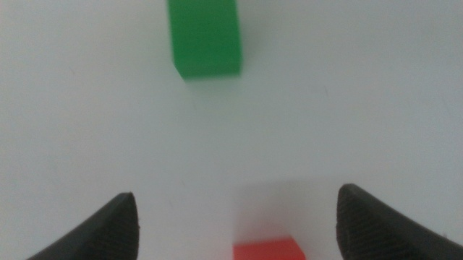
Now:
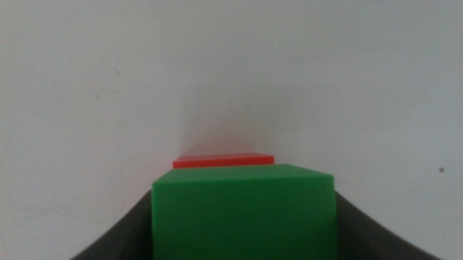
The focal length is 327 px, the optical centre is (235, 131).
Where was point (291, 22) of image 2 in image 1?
[319, 131]
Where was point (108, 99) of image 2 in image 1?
[187, 206]
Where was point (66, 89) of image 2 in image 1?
[157, 202]
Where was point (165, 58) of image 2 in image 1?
[225, 171]
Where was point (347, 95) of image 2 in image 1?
[370, 185]
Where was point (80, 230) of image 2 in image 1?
out of view
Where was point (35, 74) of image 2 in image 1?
[134, 192]
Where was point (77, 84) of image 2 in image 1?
[164, 197]
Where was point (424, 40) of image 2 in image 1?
[430, 133]
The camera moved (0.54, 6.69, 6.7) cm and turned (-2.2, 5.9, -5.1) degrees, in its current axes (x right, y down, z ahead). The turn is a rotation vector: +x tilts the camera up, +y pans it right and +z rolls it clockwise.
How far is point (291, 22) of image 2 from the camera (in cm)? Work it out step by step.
Match in image 1: (319, 131)
Lens distortion: small
Corrected for the turn = (319, 131) rotated by (2.2, -5.9, 5.1) degrees = (284, 124)
Disparity in y = 124 − 22 = 102 px
Pixels from centre = 124 − 131 = -7 px
Depth = (focal length × move down − pixels from centre × move ahead) ÷ disparity = (327 × 6.69 − (-7) × 6.7) ÷ 102 = (2187.63 − (-46.9)) ÷ 102 = 2234.53 ÷ 102 = 21.9 cm
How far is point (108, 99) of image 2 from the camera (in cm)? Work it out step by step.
Match in image 1: (187, 206)
Lens distortion: small
Corrected for the turn = (187, 206) rotated by (2.2, -5.9, 5.1) degrees = (146, 188)
Disparity in y = 188 − 99 = 89 px
Pixels from centre = 188 − 131 = 57 px
Depth = (focal length × move down − pixels from centre × move ahead) ÷ disparity = (327 × 6.69 − 57 × 6.7) ÷ 89 = (2187.63 − 381.9) ÷ 89 = 1805.73 ÷ 89 = 20.3 cm
